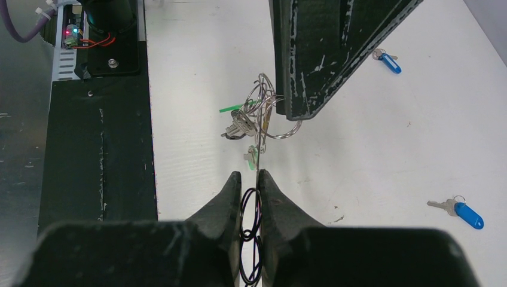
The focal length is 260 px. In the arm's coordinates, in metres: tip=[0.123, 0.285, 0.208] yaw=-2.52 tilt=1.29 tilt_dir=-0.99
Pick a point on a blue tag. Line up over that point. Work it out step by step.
Blue tag: at (463, 210)
Where the gripper would land: (228, 219)
Offset right in the image ≈ 0.344 m
Offset up in the image ≈ 0.018 m
Image right, in the arm's axes = (cos(yaw), sin(yaw)) = (cos(-2.52), sin(-2.52)) = (-0.813, -0.582)
Image up, in the arm's axes = (-sin(yaw), cos(yaw)) = (0.582, -0.813)
Move = offset right · image right + offset up · image up = 0.344 · (-0.813, -0.582) + 0.018 · (0.582, -0.813) = (-0.269, -0.215) m
New position = tip + move = (0.123, 0.285) + (-0.269, -0.215) = (-0.146, 0.070) m
Distance to move = √((-0.269)² + (-0.215)²) = 0.344 m
Lined up to begin with (within 0.02 m)? 0.344 ≥ 0.02, so no
